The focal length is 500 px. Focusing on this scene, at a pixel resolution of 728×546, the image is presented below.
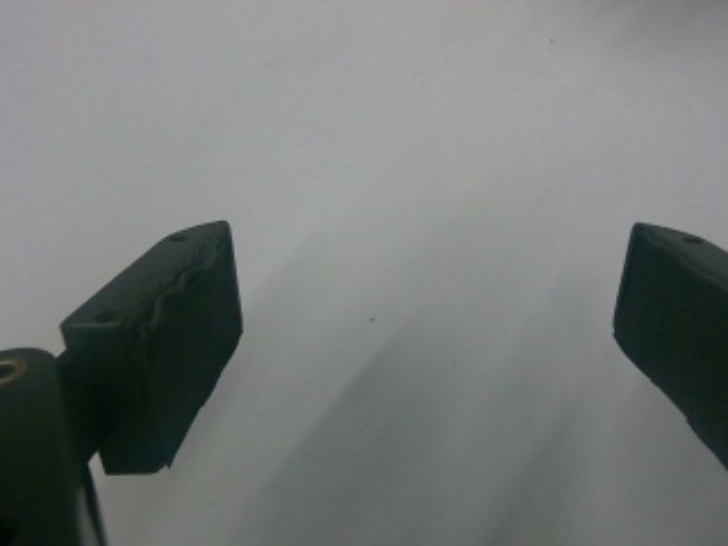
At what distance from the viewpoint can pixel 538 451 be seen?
108 mm

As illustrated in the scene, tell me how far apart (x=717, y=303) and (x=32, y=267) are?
0.183m

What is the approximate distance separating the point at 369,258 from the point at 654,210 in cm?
8.3

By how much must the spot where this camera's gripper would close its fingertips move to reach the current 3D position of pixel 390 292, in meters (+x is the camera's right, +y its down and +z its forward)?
(-0.005, 0.010, 0.029)

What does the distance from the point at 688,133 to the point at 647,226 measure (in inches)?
3.36

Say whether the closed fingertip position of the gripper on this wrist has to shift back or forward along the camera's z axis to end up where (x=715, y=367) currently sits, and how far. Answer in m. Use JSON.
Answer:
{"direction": "back", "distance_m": 0.035}

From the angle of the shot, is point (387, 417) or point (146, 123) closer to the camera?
point (387, 417)

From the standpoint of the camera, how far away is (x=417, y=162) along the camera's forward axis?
160mm

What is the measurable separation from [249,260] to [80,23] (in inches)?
6.89

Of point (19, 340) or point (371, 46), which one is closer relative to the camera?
point (19, 340)

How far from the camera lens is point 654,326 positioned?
85 mm

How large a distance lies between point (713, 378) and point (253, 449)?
9.7 cm

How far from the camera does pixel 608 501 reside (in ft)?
0.329

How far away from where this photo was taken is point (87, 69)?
0.218 meters

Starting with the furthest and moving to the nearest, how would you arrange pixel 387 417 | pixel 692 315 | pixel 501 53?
1. pixel 501 53
2. pixel 387 417
3. pixel 692 315

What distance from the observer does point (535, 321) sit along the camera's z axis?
4.90 inches

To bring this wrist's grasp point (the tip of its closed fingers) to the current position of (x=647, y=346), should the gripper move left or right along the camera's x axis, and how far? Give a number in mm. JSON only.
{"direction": "right", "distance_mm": 39}

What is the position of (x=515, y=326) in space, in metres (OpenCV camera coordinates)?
(0.039, 0.014, 0.125)

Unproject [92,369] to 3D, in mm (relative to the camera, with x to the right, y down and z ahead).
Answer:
(-37, 13, 70)

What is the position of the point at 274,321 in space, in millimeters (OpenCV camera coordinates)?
(-24, 13, 138)

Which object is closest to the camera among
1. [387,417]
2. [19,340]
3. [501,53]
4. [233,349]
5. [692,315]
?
[692,315]

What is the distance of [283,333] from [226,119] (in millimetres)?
94

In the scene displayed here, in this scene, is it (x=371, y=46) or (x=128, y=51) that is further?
(x=128, y=51)

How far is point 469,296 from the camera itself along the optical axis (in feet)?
0.431

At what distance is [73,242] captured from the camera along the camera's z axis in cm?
16.6

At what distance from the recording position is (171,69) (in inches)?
8.22

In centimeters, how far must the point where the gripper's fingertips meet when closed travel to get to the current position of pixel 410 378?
3.4
